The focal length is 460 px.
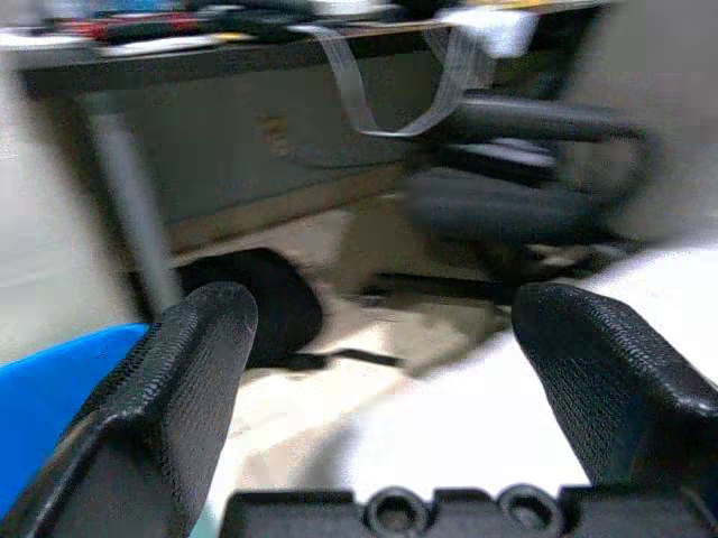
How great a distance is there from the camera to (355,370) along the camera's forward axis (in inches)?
39.18

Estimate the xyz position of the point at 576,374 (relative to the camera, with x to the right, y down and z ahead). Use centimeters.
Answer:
(3.8, 1.9, 7.9)

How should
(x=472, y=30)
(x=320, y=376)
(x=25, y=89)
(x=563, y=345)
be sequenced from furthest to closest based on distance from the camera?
(x=320, y=376) → (x=472, y=30) → (x=25, y=89) → (x=563, y=345)

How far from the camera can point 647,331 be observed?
71 millimetres

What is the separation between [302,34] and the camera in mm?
612

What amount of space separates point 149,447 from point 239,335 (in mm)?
27

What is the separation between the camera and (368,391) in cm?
95.6

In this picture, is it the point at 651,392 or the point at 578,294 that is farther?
the point at 578,294

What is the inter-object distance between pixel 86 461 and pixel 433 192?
0.774 metres

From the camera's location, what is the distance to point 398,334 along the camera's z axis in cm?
106.7

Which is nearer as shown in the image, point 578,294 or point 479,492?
point 479,492

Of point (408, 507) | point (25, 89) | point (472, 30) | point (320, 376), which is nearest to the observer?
point (408, 507)

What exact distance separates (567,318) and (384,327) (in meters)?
1.014

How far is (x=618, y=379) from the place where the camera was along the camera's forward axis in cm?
6.8

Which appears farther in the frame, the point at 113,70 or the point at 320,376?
the point at 320,376

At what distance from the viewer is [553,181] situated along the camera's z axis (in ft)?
2.682

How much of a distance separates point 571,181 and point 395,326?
0.501 metres

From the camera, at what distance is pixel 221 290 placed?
0.286 feet

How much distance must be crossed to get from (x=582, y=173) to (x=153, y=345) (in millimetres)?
874

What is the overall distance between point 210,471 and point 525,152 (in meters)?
0.874

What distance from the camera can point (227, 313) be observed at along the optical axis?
82 mm

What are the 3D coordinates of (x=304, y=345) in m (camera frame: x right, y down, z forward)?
(-0.125, 0.187, 1.035)

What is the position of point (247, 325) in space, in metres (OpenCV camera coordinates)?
(-0.024, 0.013, 0.097)
